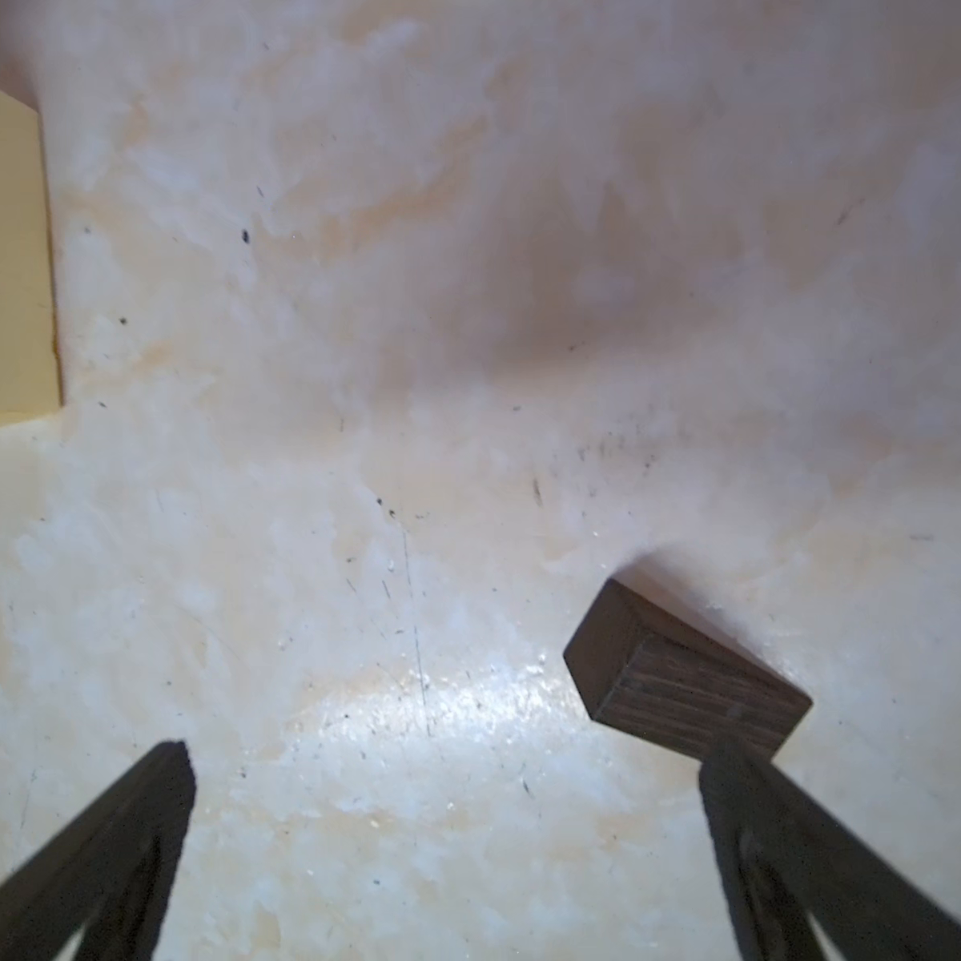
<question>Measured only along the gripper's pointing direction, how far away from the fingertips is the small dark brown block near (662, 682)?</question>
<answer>about 4.2 centimetres</answer>
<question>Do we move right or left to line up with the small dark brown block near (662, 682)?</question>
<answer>right</answer>
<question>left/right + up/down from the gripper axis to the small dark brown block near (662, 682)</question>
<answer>right 6.1 centimetres / down 2.5 centimetres</answer>
